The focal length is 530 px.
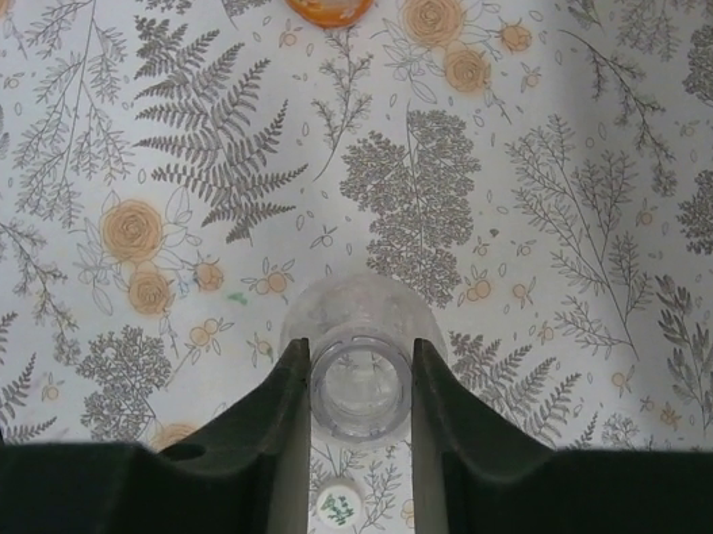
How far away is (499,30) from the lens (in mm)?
346

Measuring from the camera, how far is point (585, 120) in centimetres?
34.5

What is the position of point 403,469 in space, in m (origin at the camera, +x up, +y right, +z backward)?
(-0.132, 0.031, -0.341)

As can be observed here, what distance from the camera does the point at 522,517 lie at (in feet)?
0.15

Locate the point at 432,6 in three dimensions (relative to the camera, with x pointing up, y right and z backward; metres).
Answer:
(0.169, 0.049, -0.347)

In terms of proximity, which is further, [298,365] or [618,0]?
[618,0]

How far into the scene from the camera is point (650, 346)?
0.34 m

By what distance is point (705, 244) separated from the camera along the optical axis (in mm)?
343

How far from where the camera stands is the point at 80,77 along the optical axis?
0.35 metres

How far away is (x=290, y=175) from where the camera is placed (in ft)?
1.13

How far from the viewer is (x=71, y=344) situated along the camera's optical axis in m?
0.34

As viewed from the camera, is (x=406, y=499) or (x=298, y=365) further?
(x=406, y=499)

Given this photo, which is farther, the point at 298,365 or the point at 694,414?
the point at 694,414

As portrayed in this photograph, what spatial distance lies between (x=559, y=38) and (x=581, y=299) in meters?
0.17

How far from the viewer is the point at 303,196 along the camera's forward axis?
34.5cm

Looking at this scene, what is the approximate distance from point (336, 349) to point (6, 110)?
0.32 meters

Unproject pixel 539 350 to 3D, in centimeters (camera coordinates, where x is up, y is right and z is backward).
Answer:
(-5.5, 11.9, -34.2)

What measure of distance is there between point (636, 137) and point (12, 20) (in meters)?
0.41

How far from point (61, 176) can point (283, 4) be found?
0.592 ft

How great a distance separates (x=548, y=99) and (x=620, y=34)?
65 millimetres

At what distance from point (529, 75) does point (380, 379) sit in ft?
0.89
